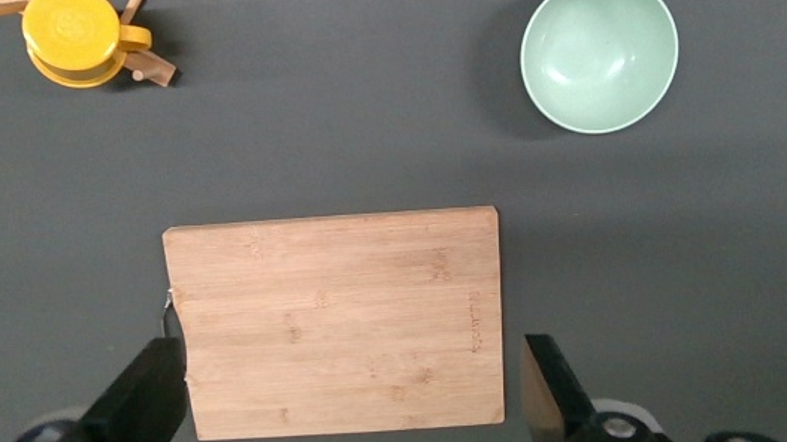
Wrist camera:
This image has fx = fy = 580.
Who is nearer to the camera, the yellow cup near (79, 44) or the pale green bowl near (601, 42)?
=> The yellow cup is the nearer one.
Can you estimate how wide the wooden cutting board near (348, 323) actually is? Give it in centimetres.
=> My estimate is 32.5 cm.
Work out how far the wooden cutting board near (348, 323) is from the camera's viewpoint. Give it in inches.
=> Close to 23.1 in.
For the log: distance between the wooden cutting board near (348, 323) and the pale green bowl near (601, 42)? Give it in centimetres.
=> Straight line: 36.5 cm.
